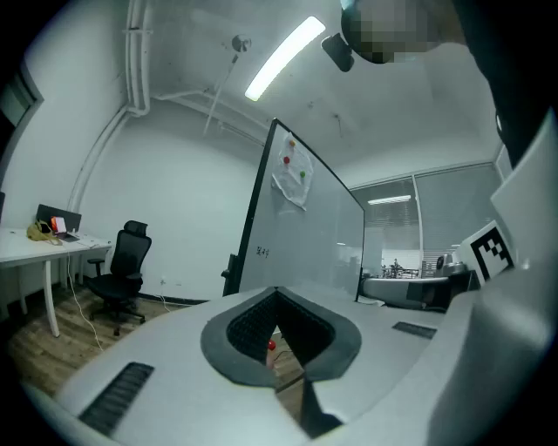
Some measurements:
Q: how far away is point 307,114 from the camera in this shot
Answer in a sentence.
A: The distance between the lens and point 307,114 is 2.10 m.
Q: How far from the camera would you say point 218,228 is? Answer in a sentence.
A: From where the picture was taken, point 218,228 is about 2.12 m away.
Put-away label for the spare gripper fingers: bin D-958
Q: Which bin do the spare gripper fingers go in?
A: The spare gripper fingers go in bin D-958.
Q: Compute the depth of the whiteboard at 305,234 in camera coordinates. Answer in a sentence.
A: From the viewpoint of this photo, the whiteboard at 305,234 is 0.55 m away.
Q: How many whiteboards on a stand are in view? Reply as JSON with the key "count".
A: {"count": 1}
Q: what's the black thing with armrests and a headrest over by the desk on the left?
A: An office chair
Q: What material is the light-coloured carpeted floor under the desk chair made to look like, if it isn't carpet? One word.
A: Wood
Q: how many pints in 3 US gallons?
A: 24 pints
